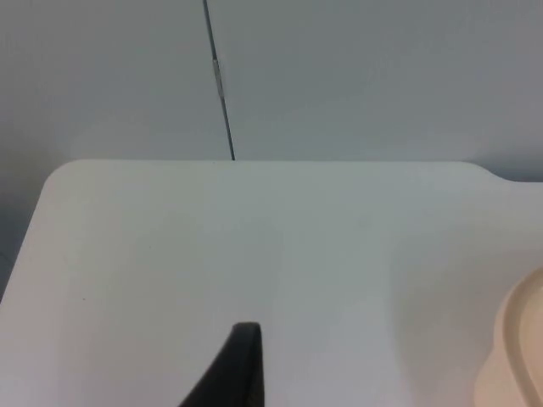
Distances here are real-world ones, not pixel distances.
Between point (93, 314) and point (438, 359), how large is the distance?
0.318 metres

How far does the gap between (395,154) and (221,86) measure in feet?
0.693

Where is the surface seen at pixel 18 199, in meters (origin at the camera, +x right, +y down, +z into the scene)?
(-0.332, -0.017, 0.680)

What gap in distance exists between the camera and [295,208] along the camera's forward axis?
0.560m

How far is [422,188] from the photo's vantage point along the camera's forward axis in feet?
1.869

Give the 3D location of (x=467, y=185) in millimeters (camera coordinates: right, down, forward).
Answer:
(210, -30, 571)

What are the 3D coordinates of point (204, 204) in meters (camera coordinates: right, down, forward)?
(-0.076, -0.009, 0.568)

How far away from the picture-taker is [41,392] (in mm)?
453

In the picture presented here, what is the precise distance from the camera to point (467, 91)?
0.503 meters

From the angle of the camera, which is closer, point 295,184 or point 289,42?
point 289,42

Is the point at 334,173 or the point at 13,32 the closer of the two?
the point at 13,32

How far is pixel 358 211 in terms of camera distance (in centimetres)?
55.5

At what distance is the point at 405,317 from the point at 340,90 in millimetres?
224

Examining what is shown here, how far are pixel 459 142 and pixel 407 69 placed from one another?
0.124 m

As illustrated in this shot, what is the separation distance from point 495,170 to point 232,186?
0.988 ft

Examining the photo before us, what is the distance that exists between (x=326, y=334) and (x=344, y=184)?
0.586 feet

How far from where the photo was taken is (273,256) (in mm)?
525

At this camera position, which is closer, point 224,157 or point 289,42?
point 289,42

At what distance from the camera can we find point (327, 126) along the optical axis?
55.0 centimetres

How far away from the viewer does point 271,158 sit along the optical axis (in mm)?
597

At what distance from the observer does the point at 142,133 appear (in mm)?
569
